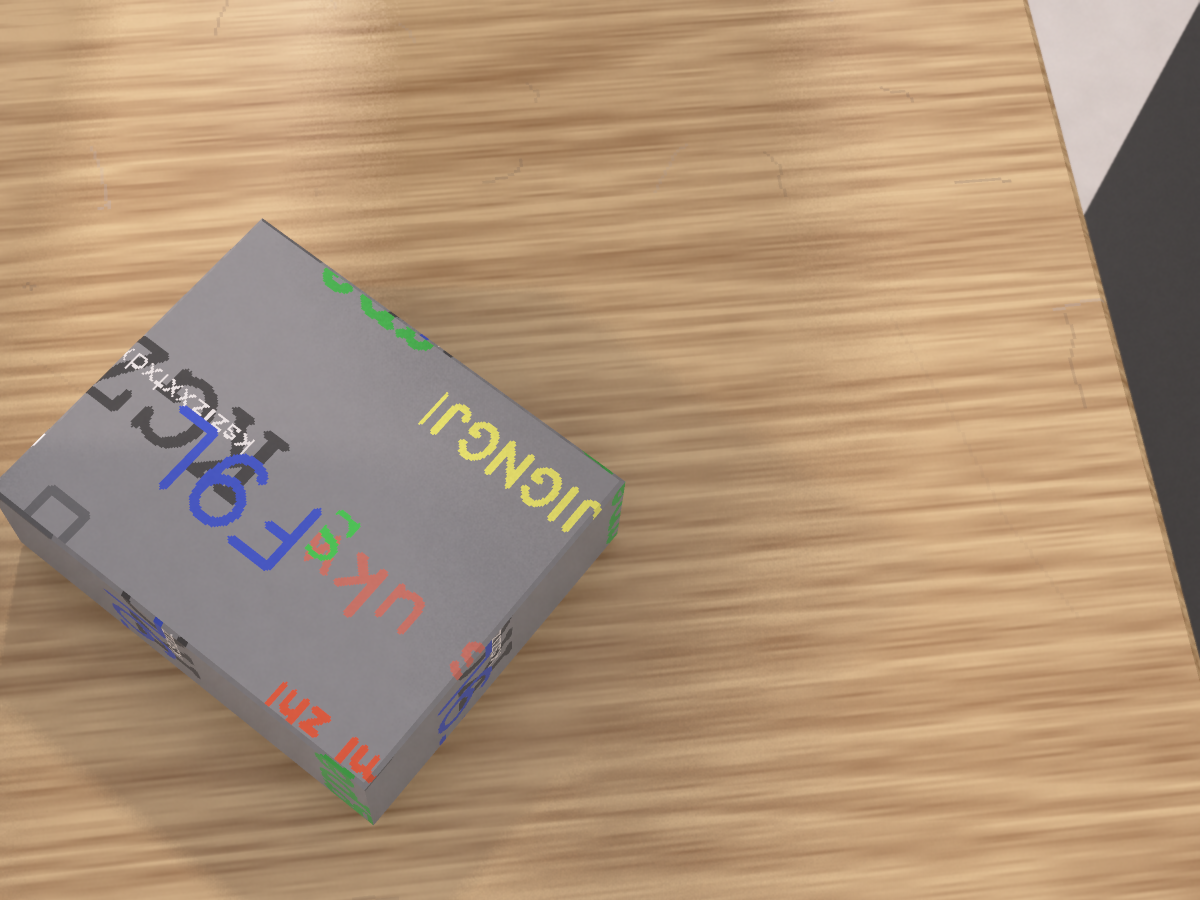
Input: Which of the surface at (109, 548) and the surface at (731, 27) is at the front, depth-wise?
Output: The surface at (109, 548).
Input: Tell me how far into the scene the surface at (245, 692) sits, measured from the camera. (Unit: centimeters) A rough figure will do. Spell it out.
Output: Thirty-two centimetres.
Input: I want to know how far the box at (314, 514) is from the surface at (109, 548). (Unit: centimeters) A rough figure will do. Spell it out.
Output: Four centimetres.
